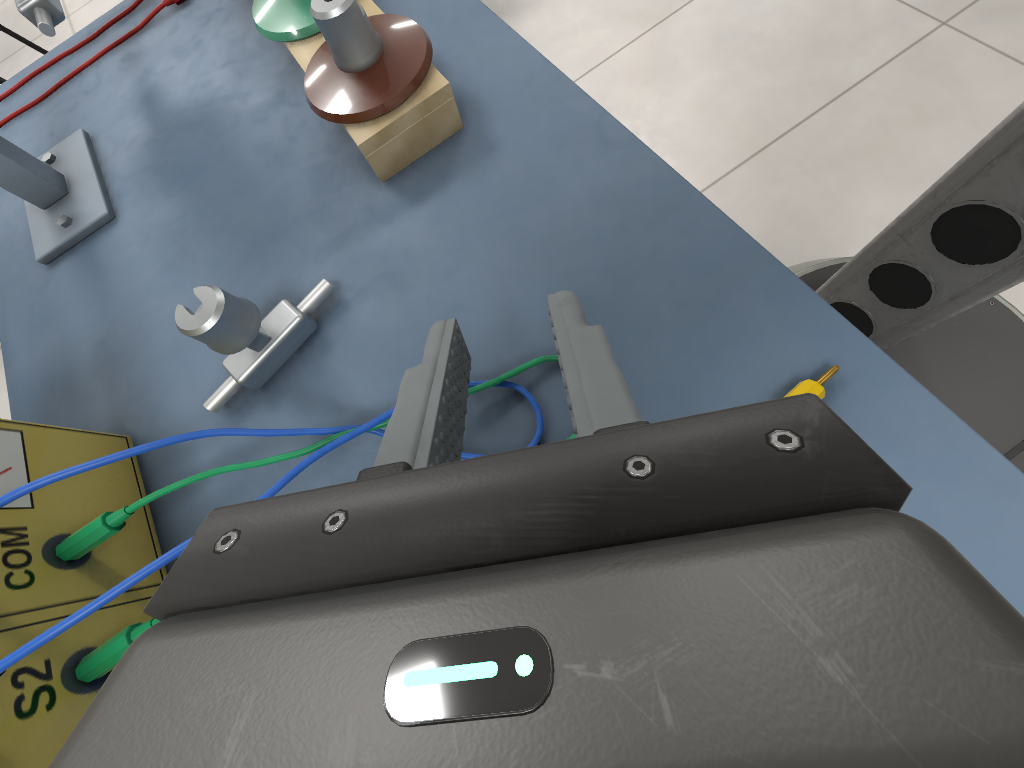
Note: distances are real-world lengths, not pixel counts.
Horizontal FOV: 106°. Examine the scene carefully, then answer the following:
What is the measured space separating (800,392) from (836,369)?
0.024m

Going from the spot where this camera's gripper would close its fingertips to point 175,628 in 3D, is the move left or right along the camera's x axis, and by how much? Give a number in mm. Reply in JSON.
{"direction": "left", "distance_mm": 47}

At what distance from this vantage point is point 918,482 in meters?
0.193

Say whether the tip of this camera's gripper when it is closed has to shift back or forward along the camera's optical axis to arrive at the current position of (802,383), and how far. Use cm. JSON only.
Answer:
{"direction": "forward", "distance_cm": 5.5}

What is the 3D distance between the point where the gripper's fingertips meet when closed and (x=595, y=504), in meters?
0.104

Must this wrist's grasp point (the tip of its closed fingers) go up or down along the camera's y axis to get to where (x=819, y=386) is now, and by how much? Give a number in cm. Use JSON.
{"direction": "down", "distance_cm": 2.3}

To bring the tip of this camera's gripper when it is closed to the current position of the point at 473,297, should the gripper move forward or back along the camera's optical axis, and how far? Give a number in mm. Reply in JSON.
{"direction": "forward", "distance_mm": 118}

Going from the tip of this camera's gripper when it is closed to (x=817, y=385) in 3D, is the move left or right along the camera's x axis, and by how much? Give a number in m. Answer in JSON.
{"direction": "right", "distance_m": 0.160}

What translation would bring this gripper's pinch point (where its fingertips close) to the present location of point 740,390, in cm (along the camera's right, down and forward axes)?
(13.1, 2.5, 6.9)

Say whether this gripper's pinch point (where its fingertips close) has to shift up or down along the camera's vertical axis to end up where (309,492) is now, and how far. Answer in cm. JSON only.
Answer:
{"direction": "down", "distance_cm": 4.2}

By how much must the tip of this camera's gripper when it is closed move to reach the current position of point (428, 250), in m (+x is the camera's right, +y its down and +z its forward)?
(-0.060, -0.077, 0.136)

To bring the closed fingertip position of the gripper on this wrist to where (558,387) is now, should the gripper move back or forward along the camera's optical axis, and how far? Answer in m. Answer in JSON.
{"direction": "forward", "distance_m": 0.089}

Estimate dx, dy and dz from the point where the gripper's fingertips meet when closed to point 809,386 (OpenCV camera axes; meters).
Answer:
(0.156, 0.023, 0.051)

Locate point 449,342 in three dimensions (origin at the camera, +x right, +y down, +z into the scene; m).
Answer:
(-0.021, -0.014, 0.133)

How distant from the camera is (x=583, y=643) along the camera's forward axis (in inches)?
1.66

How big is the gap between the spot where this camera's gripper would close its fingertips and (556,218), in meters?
0.159

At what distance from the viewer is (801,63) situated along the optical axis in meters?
1.163

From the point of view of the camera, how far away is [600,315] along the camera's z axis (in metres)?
0.248
